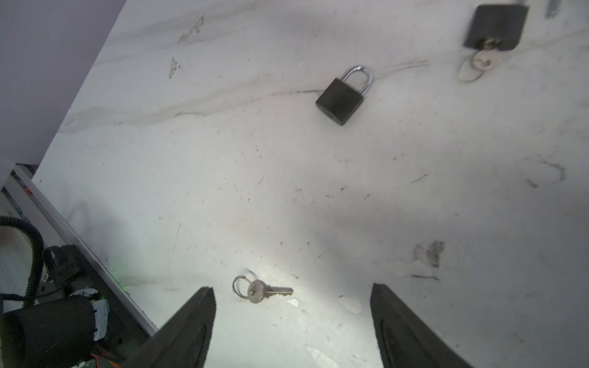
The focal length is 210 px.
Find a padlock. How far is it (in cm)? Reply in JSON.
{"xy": [340, 100], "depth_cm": 18.0}
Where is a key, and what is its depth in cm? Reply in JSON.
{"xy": [258, 290], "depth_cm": 18.0}
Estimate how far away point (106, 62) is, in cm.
32.0
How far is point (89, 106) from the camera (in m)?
0.312
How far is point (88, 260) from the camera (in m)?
0.250
